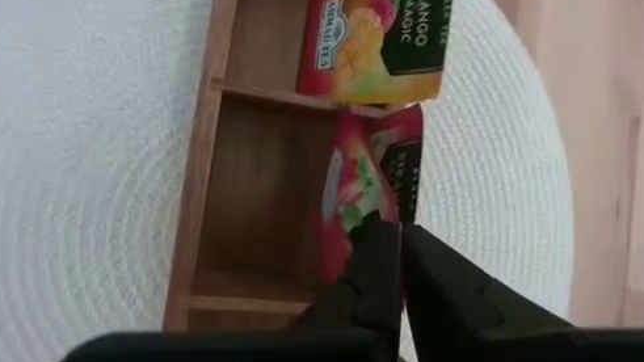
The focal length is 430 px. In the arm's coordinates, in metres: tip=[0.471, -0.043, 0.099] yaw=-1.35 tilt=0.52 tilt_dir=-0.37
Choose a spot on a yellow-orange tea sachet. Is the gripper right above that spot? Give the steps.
Yellow-orange tea sachet: pixel (384, 34)
Spot straight below the gripper: (321, 218)
Offset right in the image: about 0.015 m
Offset up in the image: about 0.073 m
Image right, in the arm's axes = (cos(yaw), sin(yaw)) = (cos(-1.35), sin(-1.35)) = (0.219, -0.976)
Image up, in the arm's axes = (-sin(yaw), cos(yaw)) = (0.976, 0.219)
Move = offset right * image right + offset up * image up = 0.015 * (0.219, -0.976) + 0.073 * (0.976, 0.219) = (0.075, 0.001) m
New position = tip + move = (0.471, -0.043) + (0.075, 0.001) = (0.546, -0.042) m
Length of the move = sqrt(0.075^2 + 0.001^2) = 0.075 m
Lined up (within 0.02 m)? 0.075 >= 0.02, so no
